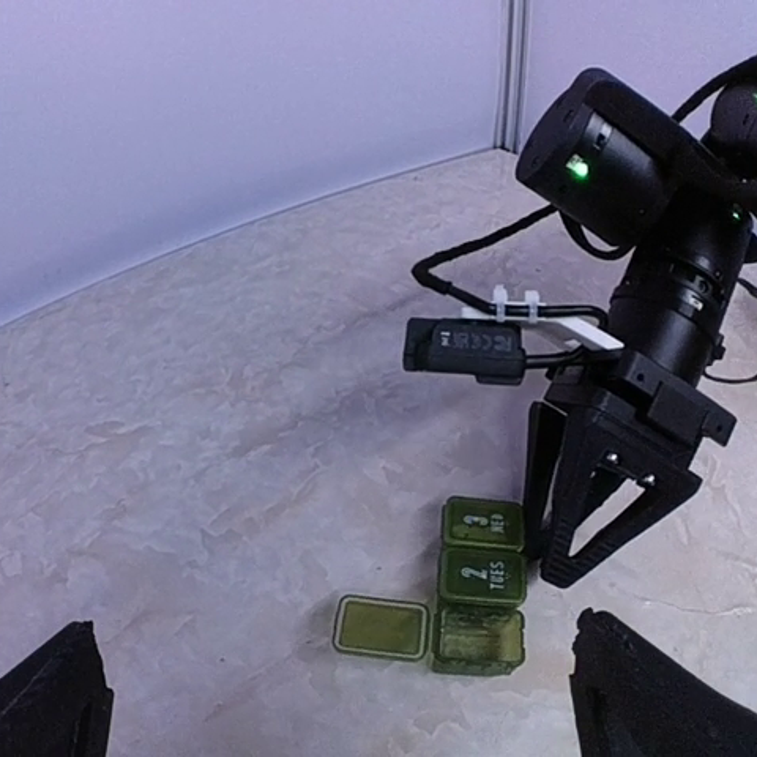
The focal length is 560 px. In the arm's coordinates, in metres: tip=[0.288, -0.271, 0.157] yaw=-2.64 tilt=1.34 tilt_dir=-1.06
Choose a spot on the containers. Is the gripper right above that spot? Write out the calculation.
Containers: at (483, 578)
Spot straight below the gripper: below the image
Error right in the image ≈ 0.063 m
Error up in the image ≈ 0.084 m
Image right, in the arm's axes = (cos(yaw), sin(yaw)) = (cos(-2.64), sin(-2.64)) = (-0.877, -0.481)
Image up, in the arm's axes = (-sin(yaw), cos(yaw)) = (0.481, -0.877)
Move = error right × image right + error up × image up = 0.063 × (-0.877, -0.481) + 0.084 × (0.481, -0.877) = (-0.015, -0.104) m
Target = tip + move = (0.288, -0.271) + (-0.015, -0.104) = (0.273, -0.375) m
Length of the move = √((-0.015)² + (-0.104)²) = 0.105 m
Lined up (within 0.02 m)? 0.105 ≥ 0.02, so no
